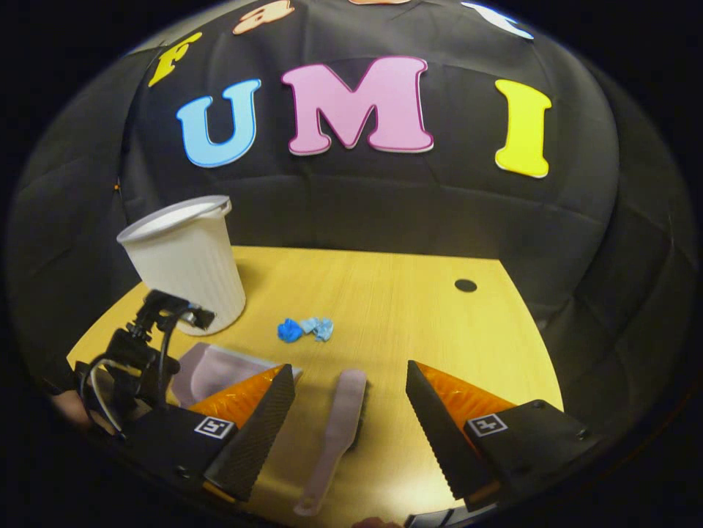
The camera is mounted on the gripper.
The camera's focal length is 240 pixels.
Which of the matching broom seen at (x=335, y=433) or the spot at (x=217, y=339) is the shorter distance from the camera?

The matching broom seen at (x=335, y=433) is closer to the camera.

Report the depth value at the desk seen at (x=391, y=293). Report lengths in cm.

Roughly 46 centimeters.

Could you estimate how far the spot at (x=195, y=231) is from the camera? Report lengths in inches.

Estimated at 11 inches.

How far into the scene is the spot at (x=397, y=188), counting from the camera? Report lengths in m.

Around 0.51 meters.

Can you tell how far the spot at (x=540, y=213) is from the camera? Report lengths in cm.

Its depth is about 45 centimeters.

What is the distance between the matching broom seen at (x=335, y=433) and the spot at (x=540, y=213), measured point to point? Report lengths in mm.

Approximately 676 millimeters.

